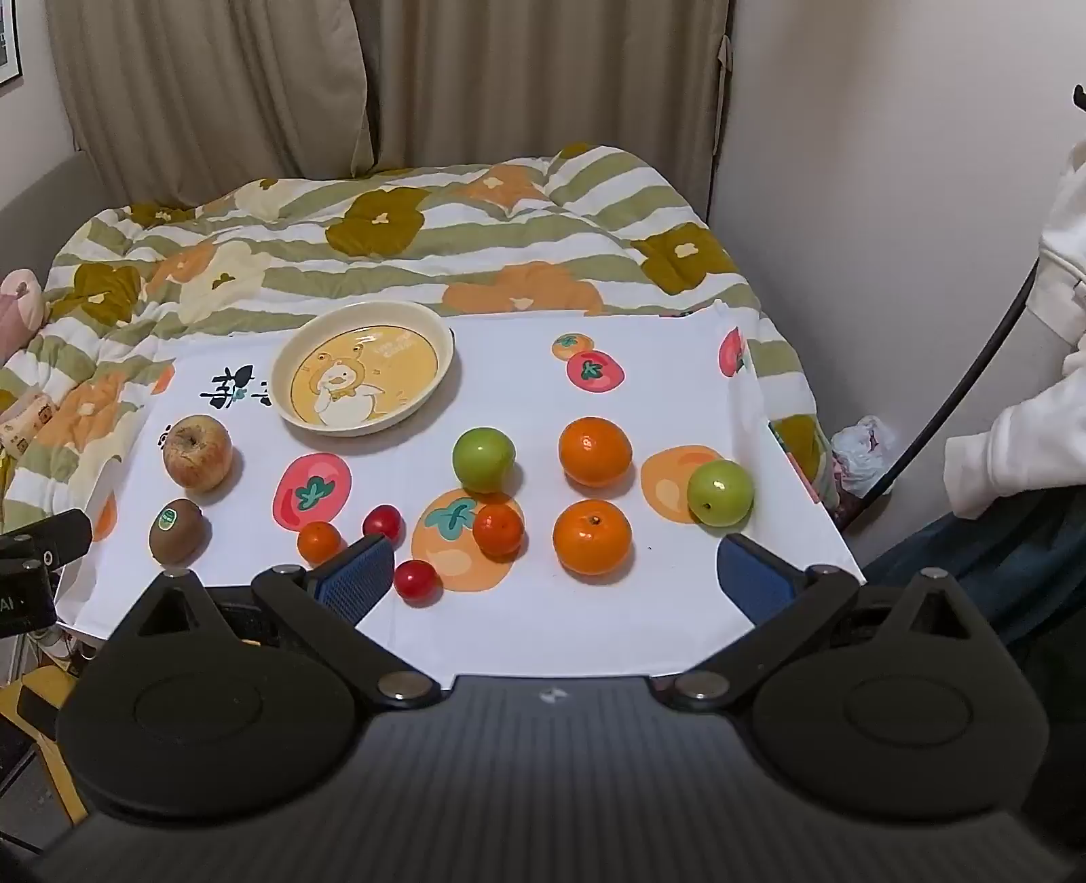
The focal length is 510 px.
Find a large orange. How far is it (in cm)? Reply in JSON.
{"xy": [594, 449], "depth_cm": 39.6}
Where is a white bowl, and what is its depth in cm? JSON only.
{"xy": [333, 375], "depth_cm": 50.2}
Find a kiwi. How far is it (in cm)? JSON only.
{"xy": [178, 528], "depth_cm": 33.9}
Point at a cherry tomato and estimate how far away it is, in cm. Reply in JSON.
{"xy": [416, 577], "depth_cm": 34.1}
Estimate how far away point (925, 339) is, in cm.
65.4
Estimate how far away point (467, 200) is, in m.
1.036
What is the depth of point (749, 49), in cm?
101.5
